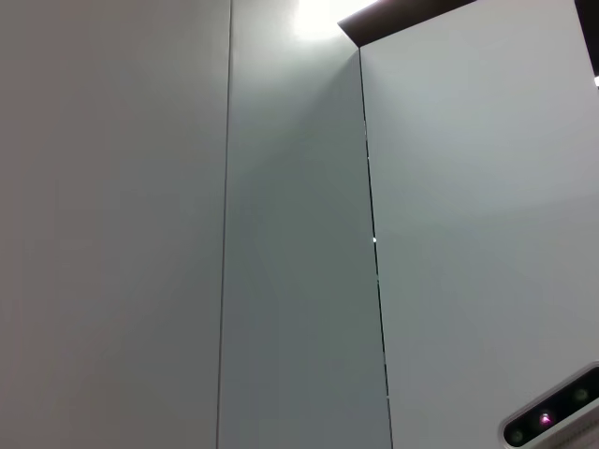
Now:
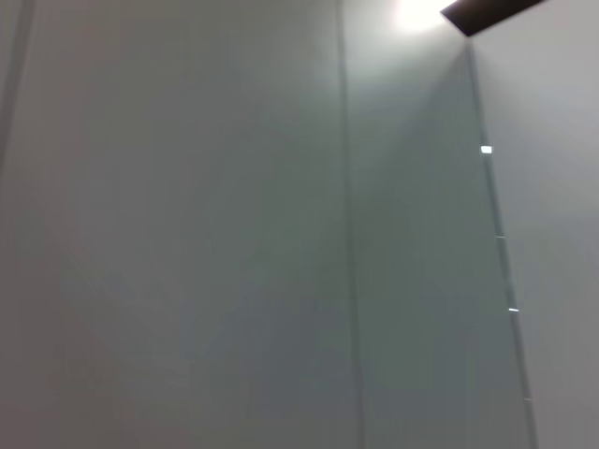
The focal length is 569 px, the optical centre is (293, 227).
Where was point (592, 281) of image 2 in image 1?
[452, 286]
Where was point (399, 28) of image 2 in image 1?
[292, 28]
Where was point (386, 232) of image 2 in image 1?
[264, 230]
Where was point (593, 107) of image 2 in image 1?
[465, 124]
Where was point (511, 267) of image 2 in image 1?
[382, 270]
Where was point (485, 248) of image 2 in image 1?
[360, 251]
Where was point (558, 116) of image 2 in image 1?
[433, 130]
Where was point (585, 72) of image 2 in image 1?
[460, 91]
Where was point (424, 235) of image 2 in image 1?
[302, 235]
